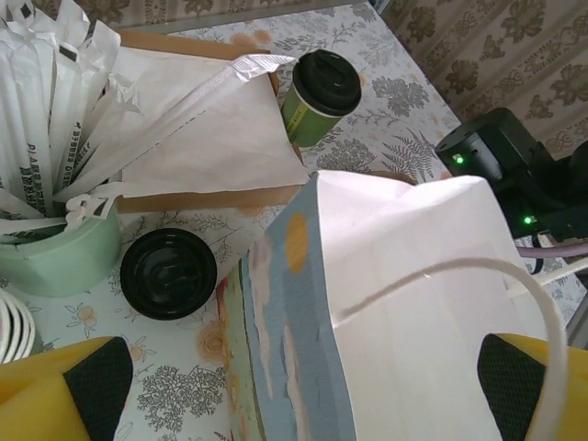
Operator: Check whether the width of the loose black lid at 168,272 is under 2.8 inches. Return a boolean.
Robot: false
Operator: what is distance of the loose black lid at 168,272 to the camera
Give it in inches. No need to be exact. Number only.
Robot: 14
